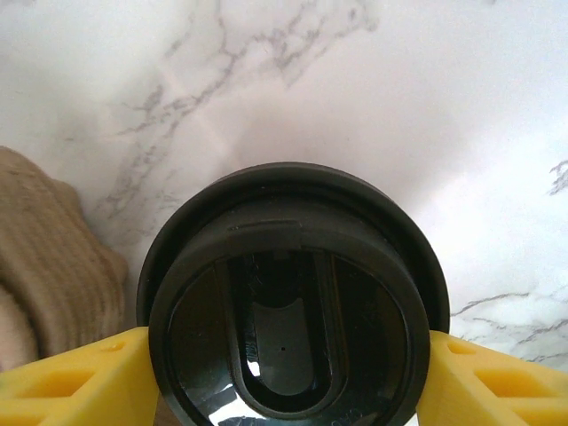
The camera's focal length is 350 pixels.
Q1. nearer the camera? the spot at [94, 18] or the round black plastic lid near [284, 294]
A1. the round black plastic lid near [284, 294]

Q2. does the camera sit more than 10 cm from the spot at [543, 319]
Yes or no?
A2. yes

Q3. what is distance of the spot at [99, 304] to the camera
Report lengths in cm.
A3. roughly 12.8 cm

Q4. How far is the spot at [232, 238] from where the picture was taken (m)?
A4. roughly 0.078 m

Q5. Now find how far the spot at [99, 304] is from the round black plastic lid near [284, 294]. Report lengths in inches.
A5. roughly 3.2 in

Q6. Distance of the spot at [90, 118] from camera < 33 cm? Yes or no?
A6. yes

